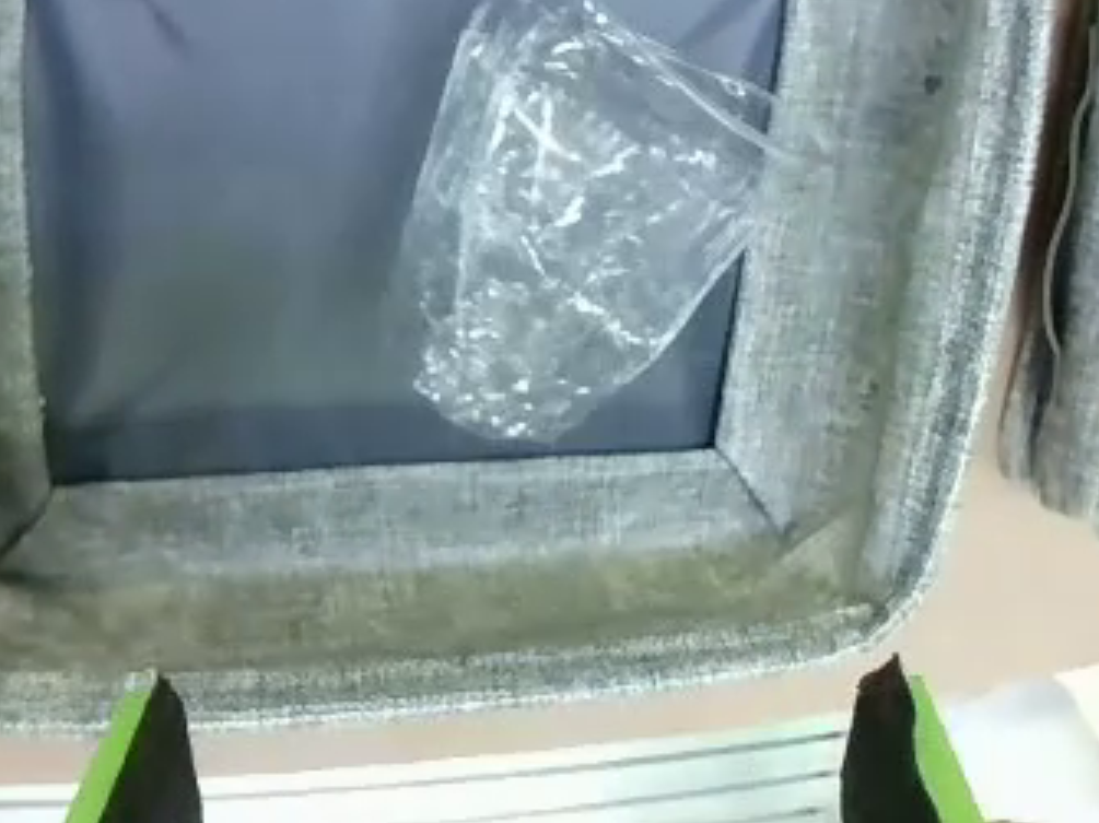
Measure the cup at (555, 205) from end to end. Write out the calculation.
True size ≈ 12.1 cm
Opposite edges: (427, 398), (662, 47)
Size in the image = √((662 − 427)² + (398 − 47)²) = 422 px
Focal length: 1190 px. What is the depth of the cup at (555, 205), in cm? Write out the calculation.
Distance from the camera = focal length × true size / size in the image = 1190 × 12.1 / 422 = 34.1 cm
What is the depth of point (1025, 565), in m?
0.436
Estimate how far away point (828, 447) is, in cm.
35.4
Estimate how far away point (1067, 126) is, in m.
0.354
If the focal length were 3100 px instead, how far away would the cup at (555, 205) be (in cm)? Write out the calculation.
Distance from the camera = focal length × true size / size in the image = 3100 × 12.1 / 422 = 88.9 cm
